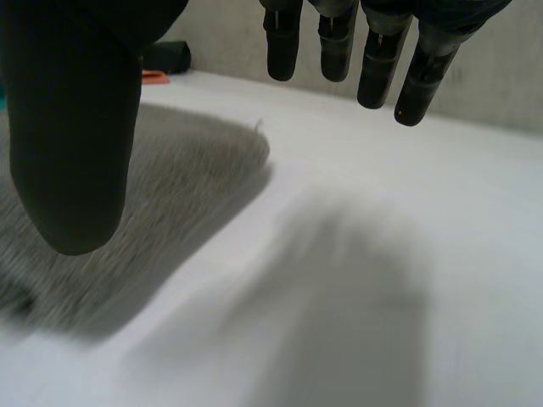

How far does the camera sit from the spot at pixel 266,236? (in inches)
The spot at pixel 266,236 sits about 8.8 in away.
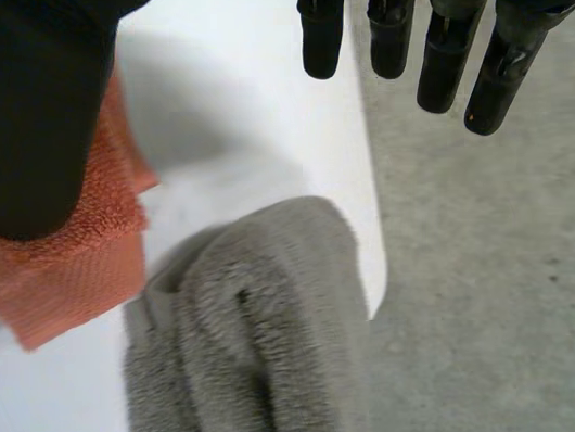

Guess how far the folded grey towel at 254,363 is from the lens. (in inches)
6.5 in or so.
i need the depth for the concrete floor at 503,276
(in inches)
About 21.1 in.
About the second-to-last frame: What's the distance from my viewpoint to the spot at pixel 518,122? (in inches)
I'd estimate 21.1 in.
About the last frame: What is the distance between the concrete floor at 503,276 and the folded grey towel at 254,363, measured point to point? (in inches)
Close to 18.6 in.
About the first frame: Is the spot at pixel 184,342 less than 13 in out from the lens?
yes
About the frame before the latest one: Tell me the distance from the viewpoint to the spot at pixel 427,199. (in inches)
About 11.4 in from the camera.
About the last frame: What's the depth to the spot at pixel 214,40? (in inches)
The spot at pixel 214,40 sits about 10.6 in away.
